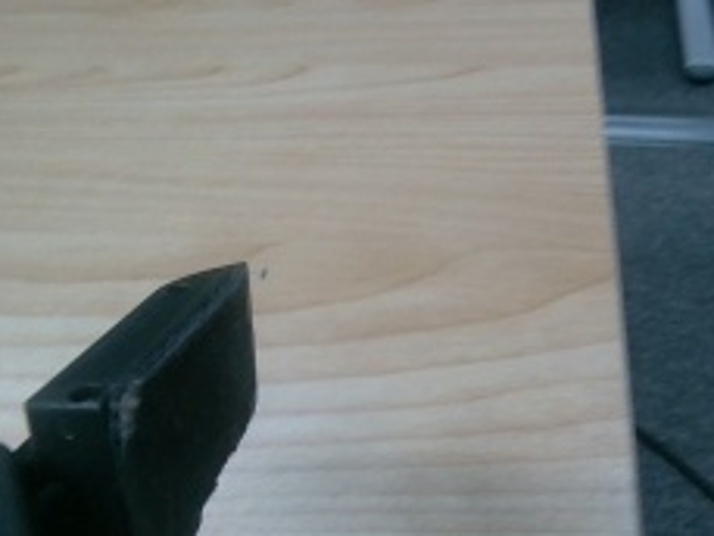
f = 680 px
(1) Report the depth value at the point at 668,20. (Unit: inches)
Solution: approx. 49 inches
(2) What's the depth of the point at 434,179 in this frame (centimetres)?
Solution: approx. 20 centimetres
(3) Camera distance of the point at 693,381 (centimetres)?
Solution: approx. 71 centimetres
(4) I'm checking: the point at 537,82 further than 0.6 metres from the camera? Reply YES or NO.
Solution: NO
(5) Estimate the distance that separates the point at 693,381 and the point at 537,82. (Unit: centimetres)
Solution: approx. 61 centimetres
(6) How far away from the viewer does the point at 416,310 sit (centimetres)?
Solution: approx. 17 centimetres
